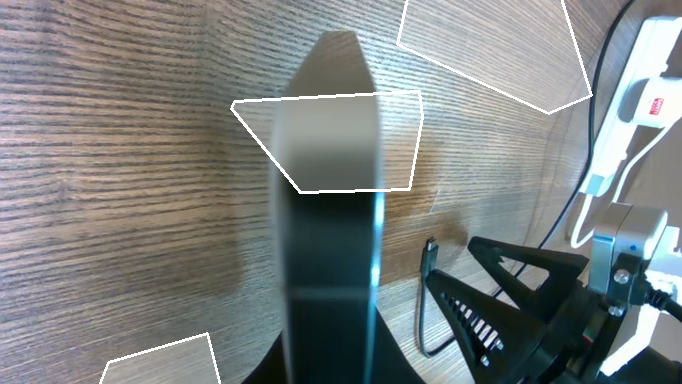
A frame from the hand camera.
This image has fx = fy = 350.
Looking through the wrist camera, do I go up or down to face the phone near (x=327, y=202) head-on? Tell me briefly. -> Needs to go up.
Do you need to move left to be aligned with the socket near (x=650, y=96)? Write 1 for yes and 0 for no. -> 0
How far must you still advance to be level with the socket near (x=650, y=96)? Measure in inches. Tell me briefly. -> Something like 11.5 inches.
